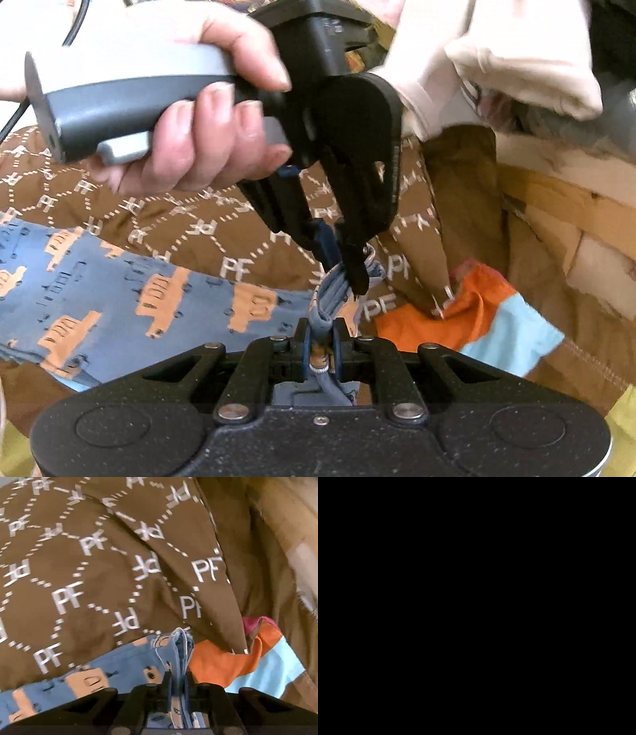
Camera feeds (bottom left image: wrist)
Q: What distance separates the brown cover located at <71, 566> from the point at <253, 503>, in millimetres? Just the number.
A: 304
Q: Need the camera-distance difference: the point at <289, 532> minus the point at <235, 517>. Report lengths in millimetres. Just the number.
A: 52
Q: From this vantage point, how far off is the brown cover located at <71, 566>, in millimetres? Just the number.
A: 190
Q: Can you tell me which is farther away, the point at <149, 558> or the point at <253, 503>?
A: point at <253, 503>
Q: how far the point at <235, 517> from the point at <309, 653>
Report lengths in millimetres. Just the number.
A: 227
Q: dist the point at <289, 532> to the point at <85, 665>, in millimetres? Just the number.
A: 424
